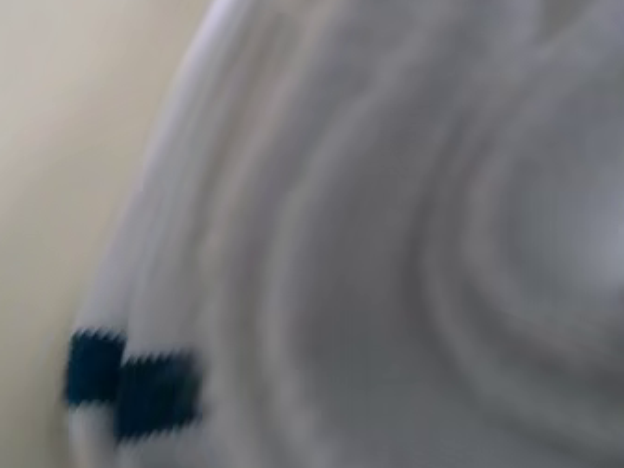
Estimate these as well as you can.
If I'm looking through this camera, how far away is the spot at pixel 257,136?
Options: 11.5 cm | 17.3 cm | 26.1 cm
11.5 cm
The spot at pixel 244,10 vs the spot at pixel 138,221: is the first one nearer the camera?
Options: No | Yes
No
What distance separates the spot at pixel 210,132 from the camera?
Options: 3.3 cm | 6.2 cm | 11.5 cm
11.5 cm
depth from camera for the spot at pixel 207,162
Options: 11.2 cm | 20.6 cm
11.2 cm
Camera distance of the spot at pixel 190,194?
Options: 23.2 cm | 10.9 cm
10.9 cm
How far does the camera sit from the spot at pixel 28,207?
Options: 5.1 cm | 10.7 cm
10.7 cm
